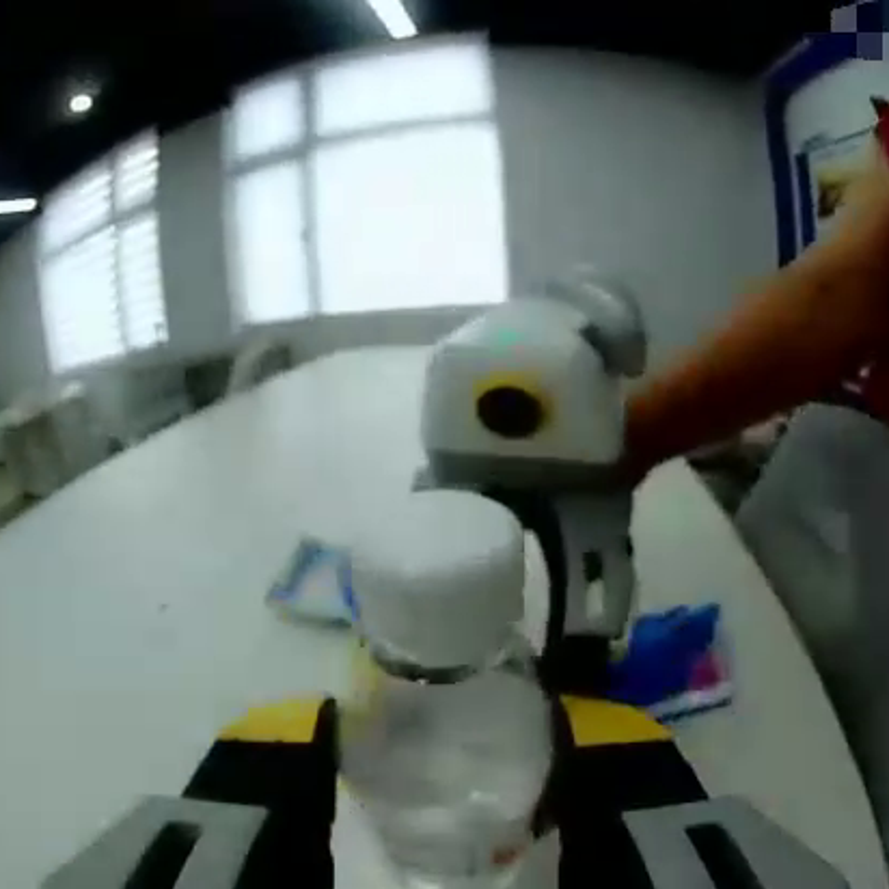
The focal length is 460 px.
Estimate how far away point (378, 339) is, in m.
2.560
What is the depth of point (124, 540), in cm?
51.8
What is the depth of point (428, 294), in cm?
239.6
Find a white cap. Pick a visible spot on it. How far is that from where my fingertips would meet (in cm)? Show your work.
Where the fingertips would meet: pixel (430, 684), depth: about 12.4 cm
White cap: pixel (436, 566), depth: about 7.7 cm
Ahead = object depth - fingertip depth = 7.7 - 12.4 = -4.7 cm
Right of the fingertips: about 0.2 cm
Down from the fingertips: about -4.1 cm
Total distance = sqrt(ahead^2 + right^2 + down^2) = sqrt((-4.7)^2 + 0.2^2 + (-4.1)^2) = 6.2 cm
